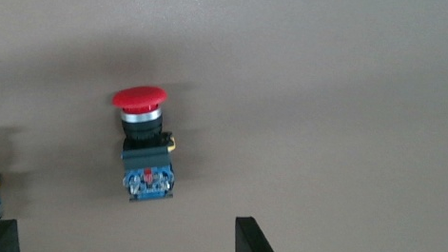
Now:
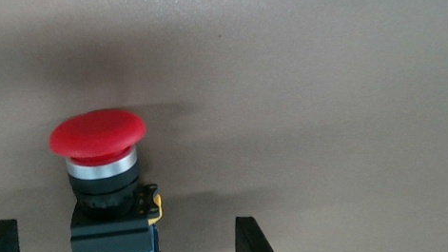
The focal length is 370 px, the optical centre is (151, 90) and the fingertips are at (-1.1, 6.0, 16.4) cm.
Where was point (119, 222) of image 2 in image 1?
[150, 148]
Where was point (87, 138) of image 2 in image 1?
[133, 98]
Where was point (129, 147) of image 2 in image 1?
[157, 105]
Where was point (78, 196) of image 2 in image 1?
[126, 133]
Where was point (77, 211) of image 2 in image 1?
[126, 141]
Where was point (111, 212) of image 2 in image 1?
[146, 142]
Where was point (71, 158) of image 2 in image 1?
[123, 109]
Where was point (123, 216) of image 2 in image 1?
[153, 145]
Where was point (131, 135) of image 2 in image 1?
[159, 97]
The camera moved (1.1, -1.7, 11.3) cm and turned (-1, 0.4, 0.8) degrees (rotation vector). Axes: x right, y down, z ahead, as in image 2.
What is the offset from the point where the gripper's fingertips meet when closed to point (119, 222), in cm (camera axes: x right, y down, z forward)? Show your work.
Match in image 1: (150, 148)
Lens distortion: small
Without the rotation = (150, 148) rotated by (1, -0.4, -0.8) degrees = (148, 141)
Parallax in y = 141 − 222 = -81 px
Pixels from centre = 141 − 90 = 51 px
Depth = (focal length × move down − pixels from centre × move ahead) / parallax = (370 × (-1.7) − 51 × 11.3) / (-81) = (-629 − 576.3) / (-81) = -1205.3 / (-81) = 14.9 cm
Right of the camera = (x − centre x) × depth / focal length = (119 − 151) × 14.9 / 370 = -1.3 cm
Down from the camera = (y − centre y) × depth / focal length = (222 − 90) × 14.9 / 370 = 5.3 cm
From the fingertips = (right, down, depth) − fingertips = (-1.3, 5.3, 14.9) − (-1.1, 6.0, 16.4) = (-0.2, -0.7, -1.5) cm
Between the fingers? yes
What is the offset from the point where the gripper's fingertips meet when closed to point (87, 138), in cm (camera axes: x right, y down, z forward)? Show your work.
Match in image 1: (133, 98)
Lens distortion: small
Without the rotation = (133, 98) rotated by (1, -0.4, -0.8) degrees = (130, 92)
Parallax in y = 92 − 138 = -46 px
Pixels from centre = 92 − 90 = 2 px
Depth = (focal length × move down − pixels from centre × move ahead) / parallax = (370 × (-1.7) − 2 × 11.3) / (-46) = (-629 − 22.6) / (-46) = -651.6 / (-46) = 14.2 cm
Right of the camera = (x − centre x) × depth / focal length = (87 − 151) × 14.2 / 370 = -2.5 cm
Down from the camera = (y − centre y) × depth / focal length = (138 − 90) × 14.2 / 370 = 1.8 cm
From the fingertips = (right, down, depth) − fingertips = (-2.5, 1.8, 14.2) − (-1.1, 6.0, 16.4) = (-1.4, -4.2, -2.2) cm
Between the fingers? no
